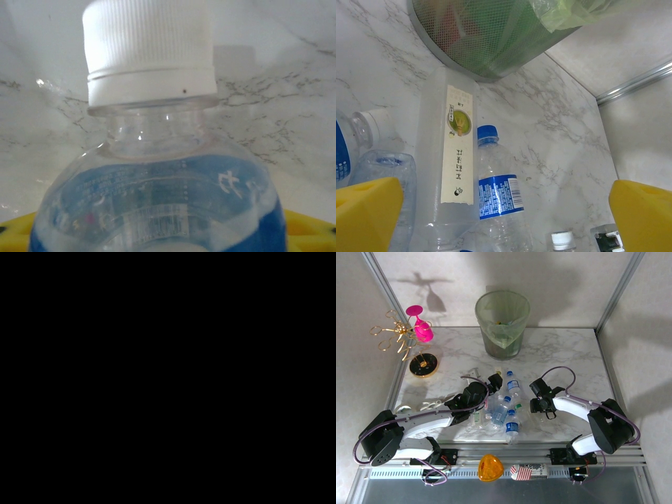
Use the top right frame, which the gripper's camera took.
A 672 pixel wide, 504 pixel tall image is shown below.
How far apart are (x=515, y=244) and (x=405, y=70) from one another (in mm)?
244

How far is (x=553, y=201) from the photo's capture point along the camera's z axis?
371 mm

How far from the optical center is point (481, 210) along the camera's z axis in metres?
0.222

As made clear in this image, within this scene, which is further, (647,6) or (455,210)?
(647,6)

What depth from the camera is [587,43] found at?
0.592m

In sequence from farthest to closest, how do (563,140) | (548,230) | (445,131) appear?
(563,140)
(548,230)
(445,131)

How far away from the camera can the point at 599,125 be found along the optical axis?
2.289ft

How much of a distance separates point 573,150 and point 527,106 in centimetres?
17.0

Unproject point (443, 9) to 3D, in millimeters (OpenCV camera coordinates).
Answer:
(-77, -148, 260)

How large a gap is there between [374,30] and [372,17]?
0.065 feet

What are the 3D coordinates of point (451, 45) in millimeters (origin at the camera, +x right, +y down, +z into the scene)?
(-73, -112, 288)

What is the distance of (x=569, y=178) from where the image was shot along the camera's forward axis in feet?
1.431

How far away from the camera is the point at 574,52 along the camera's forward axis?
622mm

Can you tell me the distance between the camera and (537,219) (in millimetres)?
327

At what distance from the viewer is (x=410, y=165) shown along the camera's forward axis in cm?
18.0

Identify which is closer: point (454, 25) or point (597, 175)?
point (454, 25)

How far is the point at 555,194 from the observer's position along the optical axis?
1.254ft

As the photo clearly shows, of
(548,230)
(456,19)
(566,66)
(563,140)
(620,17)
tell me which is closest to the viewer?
(456,19)

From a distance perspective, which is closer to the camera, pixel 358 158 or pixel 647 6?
pixel 358 158

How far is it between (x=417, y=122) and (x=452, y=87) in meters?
0.062

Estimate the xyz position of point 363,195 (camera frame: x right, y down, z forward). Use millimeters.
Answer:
(-50, 25, 74)

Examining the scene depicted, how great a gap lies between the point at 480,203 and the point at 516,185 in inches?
1.82

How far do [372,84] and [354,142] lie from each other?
10.4 cm
